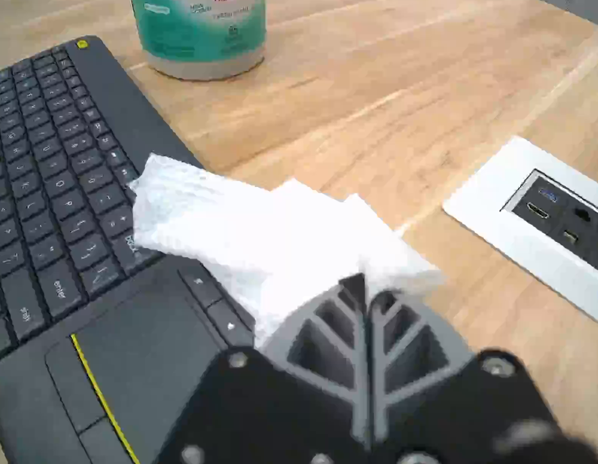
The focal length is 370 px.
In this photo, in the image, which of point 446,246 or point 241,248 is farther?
point 446,246

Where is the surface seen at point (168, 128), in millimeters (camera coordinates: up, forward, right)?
(63, 232, -82)

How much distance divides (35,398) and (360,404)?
138 millimetres

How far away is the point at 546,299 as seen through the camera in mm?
183

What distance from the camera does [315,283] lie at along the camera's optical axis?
14.1cm

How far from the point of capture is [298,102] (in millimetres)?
286

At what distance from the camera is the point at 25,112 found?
0.794ft

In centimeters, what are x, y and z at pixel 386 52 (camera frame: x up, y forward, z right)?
(18.3, 35.1, 8.5)

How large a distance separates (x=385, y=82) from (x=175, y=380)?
11.01 inches

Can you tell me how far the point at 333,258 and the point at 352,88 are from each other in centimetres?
20.9

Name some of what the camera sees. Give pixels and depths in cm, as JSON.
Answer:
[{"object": "keyboard", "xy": [42, 212], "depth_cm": 19.4}, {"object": "wipe", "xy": [251, 232], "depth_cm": 16.1}]

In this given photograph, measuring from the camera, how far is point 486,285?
0.620 feet

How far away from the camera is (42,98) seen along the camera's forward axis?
252 millimetres

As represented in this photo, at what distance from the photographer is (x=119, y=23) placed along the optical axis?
36.8 cm

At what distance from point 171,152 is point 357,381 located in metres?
0.182

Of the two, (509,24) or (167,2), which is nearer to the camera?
(167,2)

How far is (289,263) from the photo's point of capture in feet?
0.491
